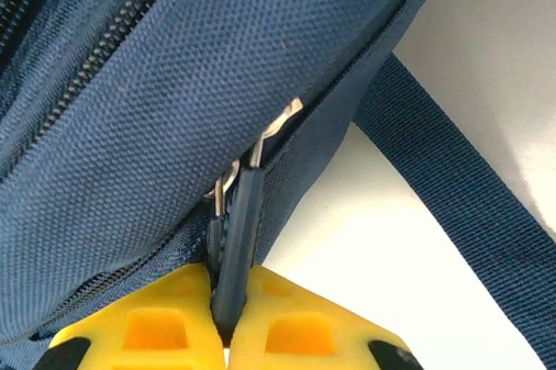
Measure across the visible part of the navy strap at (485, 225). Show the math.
True size ~ 2.3 cm
Edge pixels: (457, 247), (518, 200)
Apparent size = sqrt((518 - 457)**2 + (247 - 200)**2) = 77 px
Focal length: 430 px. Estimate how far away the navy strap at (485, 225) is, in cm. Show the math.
Distance from the camera = focal length * true size / apparent size = 430 * 2.3 / 77 = 12.8 cm
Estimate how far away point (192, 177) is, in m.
0.07
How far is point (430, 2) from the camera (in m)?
0.16
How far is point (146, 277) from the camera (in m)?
0.10
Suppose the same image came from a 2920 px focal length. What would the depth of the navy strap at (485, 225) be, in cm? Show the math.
Distance from the camera = focal length * true size / apparent size = 2920 * 2.3 / 77 = 87.2 cm
